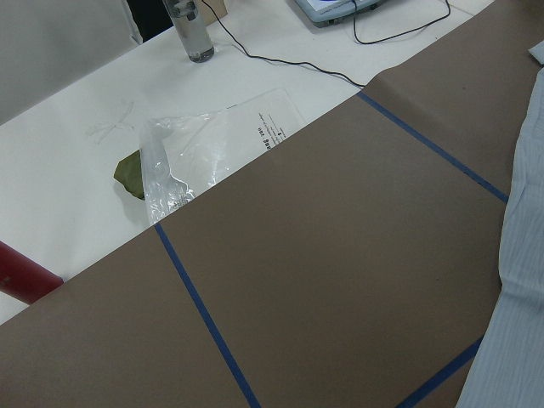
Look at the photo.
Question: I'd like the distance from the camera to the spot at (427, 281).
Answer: Its depth is about 18.7 inches.

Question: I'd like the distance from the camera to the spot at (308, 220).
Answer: Its depth is about 22.0 inches.

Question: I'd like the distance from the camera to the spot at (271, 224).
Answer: Its depth is about 22.4 inches.

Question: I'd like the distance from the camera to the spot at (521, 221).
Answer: Its depth is about 19.2 inches.

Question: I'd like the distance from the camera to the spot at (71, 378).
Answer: Its depth is about 20.0 inches.

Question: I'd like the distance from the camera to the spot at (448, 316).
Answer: Its depth is about 17.7 inches.

